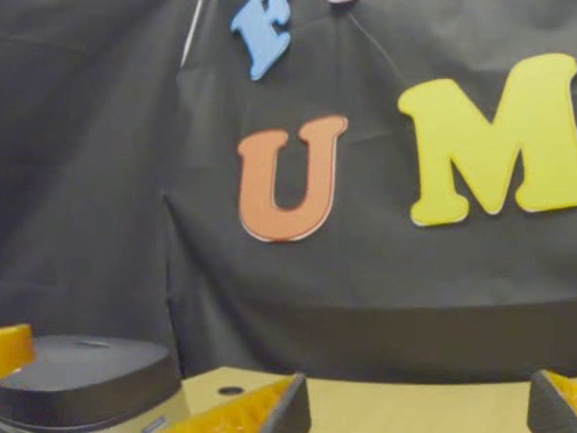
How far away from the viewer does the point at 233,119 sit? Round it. I'd estimate 129 cm.
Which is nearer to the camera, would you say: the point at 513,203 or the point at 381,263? That's the point at 513,203.
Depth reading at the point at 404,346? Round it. 83 cm from the camera.
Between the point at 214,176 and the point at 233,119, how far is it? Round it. 20 cm or so.
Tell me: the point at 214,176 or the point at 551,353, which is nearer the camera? That's the point at 551,353.
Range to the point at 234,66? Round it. 133 cm, roughly.
